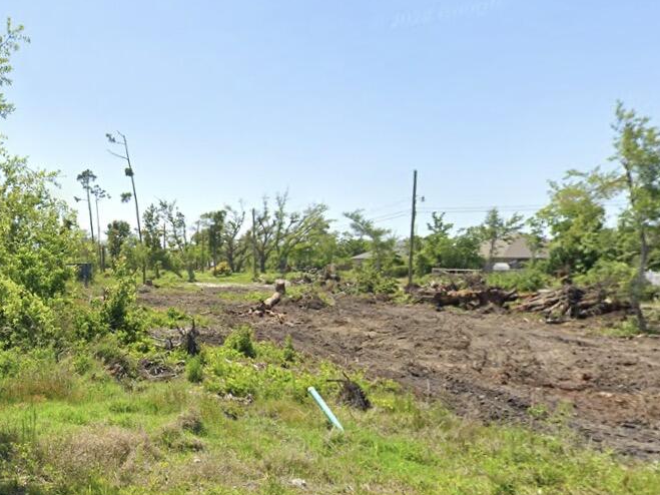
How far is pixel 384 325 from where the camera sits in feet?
74.9

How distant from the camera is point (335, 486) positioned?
250 inches

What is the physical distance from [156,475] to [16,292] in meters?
2.78

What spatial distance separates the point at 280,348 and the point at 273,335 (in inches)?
138

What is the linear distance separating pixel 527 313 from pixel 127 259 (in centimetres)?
1710

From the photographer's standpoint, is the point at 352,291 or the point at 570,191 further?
the point at 352,291

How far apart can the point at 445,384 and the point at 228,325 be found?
1099 cm

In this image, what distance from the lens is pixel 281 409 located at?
31.8 feet

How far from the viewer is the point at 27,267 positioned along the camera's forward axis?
12833mm

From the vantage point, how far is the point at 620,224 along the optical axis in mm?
22833

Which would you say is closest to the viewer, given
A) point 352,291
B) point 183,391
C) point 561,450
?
point 561,450

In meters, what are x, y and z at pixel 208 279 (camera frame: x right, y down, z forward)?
(-13.56, 3.53, 64.89)

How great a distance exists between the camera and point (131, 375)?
11.7 meters

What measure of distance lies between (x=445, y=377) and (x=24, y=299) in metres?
9.12

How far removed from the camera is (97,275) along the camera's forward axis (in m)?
41.7

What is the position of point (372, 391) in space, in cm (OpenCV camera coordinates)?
(79, 285, 1181)

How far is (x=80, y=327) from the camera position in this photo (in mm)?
15098

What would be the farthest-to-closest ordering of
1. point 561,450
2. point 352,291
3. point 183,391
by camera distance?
point 352,291 → point 183,391 → point 561,450

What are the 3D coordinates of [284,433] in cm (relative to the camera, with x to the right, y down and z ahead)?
(-67, 264, 841)

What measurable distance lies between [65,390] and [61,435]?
3.09 m

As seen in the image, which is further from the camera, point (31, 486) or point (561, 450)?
point (561, 450)

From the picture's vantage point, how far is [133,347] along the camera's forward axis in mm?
14108
